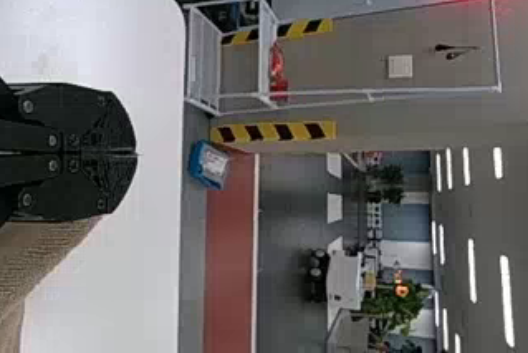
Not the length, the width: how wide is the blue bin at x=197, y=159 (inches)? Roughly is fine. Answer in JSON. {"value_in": 9}
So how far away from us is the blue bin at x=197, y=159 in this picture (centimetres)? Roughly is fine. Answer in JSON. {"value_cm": 205}
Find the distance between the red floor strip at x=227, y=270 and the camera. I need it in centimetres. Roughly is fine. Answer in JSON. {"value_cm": 251}
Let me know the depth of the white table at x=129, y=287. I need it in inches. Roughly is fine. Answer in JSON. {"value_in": 17}
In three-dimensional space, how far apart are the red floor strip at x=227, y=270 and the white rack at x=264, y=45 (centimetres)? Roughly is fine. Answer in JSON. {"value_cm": 154}
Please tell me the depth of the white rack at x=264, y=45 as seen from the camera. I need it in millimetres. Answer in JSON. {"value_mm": 1905}
